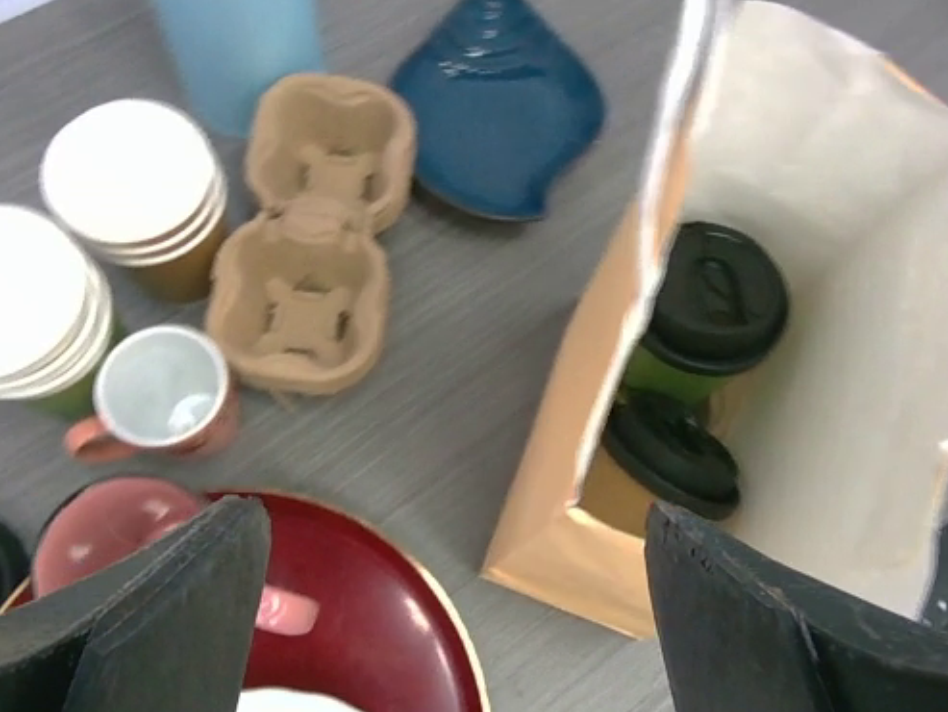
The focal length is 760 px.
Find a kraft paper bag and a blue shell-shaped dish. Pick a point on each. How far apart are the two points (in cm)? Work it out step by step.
Kraft paper bag: pixel (877, 193), depth: about 34.5 cm
Blue shell-shaped dish: pixel (510, 106), depth: about 56.2 cm
Difference across the image: about 20.4 cm
Depth difference = 56.2 - 34.5 = 21.7 cm
Straight-line distance = sqrt(difference across the image^2 + depth difference^2) = sqrt(20.4^2 + 21.7^2) = 29.8 cm
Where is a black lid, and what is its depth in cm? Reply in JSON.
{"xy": [723, 299], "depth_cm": 38.6}
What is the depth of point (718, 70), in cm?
30.7
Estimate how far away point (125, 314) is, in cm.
50.3
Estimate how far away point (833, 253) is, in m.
0.39
